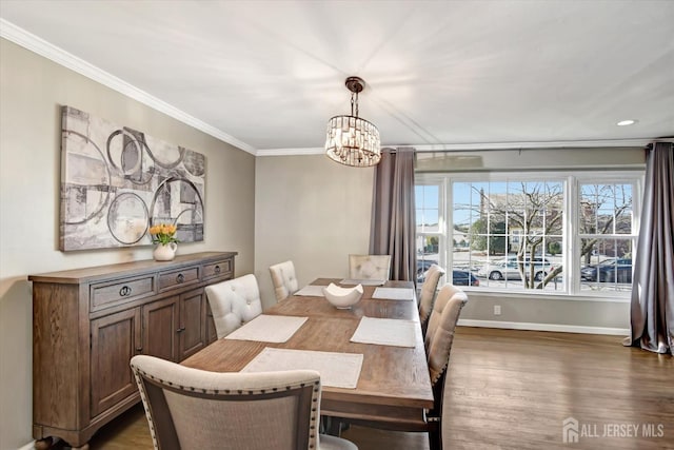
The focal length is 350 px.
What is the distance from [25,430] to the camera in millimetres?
1951

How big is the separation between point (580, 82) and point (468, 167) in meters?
1.97

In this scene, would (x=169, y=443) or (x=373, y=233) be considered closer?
(x=169, y=443)

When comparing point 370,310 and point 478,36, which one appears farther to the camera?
point 370,310

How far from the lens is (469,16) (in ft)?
5.57

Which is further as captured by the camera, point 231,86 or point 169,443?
point 231,86

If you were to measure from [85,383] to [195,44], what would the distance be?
199 centimetres

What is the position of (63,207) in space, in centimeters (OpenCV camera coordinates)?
(-167, -11, 214)

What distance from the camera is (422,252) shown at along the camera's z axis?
4.73 m

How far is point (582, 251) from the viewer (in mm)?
4379

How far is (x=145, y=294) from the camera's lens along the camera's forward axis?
7.74 feet

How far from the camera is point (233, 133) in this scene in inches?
159

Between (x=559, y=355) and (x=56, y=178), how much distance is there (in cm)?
449

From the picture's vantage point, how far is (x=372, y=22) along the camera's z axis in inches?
69.6

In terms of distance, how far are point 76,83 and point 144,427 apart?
2.29 meters

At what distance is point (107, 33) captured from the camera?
75.5 inches

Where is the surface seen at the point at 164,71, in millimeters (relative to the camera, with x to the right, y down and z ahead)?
(-1173, -1047, 2385)

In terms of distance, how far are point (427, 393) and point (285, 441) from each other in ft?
1.62

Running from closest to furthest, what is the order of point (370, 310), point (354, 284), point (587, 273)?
1. point (370, 310)
2. point (354, 284)
3. point (587, 273)

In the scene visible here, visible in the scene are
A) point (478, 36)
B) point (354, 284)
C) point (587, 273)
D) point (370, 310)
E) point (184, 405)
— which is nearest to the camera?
point (184, 405)

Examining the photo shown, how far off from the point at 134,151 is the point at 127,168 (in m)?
0.15

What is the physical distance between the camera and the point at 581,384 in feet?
9.53

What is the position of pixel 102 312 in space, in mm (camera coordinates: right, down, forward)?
(-1350, 504, 2018)
